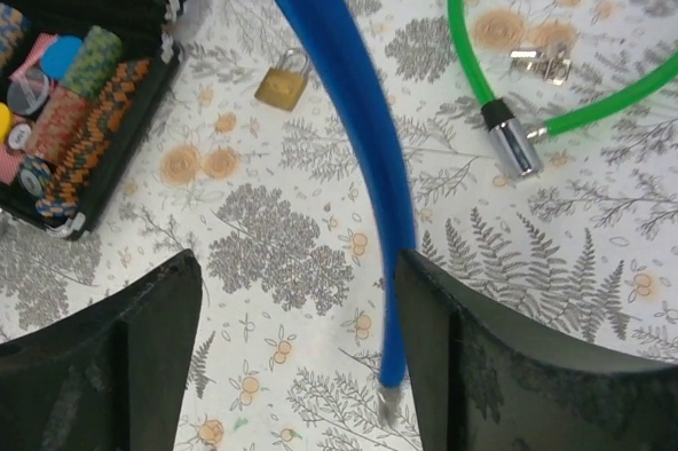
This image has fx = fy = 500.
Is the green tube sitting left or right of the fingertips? Right
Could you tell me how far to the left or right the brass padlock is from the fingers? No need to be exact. Left 1 centimetre
